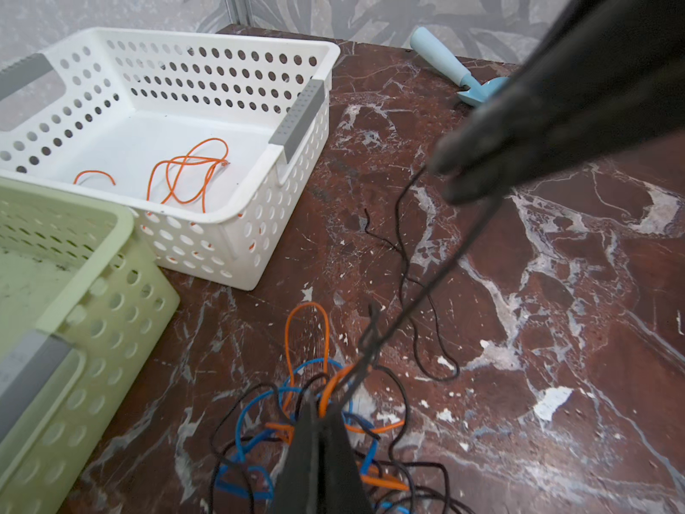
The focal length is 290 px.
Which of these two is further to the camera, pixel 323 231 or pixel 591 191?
pixel 591 191

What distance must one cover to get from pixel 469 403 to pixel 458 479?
3.7cm

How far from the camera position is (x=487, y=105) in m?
0.052

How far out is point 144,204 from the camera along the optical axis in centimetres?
14.5

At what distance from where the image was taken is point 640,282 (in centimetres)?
21.7

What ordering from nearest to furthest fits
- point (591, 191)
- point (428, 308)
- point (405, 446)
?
point (405, 446)
point (428, 308)
point (591, 191)

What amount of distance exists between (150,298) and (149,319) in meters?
0.014

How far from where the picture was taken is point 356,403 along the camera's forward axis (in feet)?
0.562

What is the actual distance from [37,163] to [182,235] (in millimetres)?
252

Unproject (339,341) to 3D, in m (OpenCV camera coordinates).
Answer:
(-0.003, 0.053, 0.192)

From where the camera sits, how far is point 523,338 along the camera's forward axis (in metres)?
0.194

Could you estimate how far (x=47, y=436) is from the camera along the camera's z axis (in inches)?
4.87

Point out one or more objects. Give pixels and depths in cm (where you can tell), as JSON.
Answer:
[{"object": "loose orange cable", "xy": [183, 178]}, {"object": "white basket", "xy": [303, 133], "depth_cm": 20.0}, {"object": "dark cable", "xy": [425, 290]}]

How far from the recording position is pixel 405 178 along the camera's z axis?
28.0cm

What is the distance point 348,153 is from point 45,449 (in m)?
0.295

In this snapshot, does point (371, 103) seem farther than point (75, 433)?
Yes

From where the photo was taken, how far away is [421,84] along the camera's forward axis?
1.243 feet

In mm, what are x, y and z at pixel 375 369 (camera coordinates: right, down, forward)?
(20, 66, 182)
